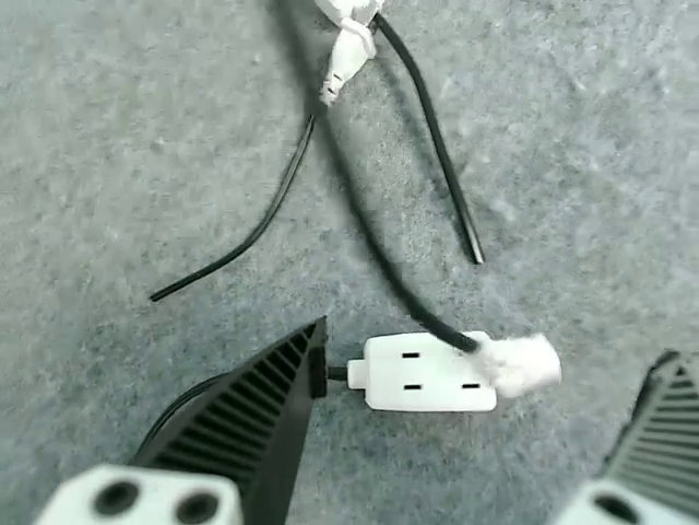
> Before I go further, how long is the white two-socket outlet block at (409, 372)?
close to 5.2cm
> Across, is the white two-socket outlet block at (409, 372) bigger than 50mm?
No
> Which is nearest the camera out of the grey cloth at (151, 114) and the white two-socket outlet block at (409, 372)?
Closer: the white two-socket outlet block
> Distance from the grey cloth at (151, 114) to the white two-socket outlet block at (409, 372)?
About 18.9cm apart.
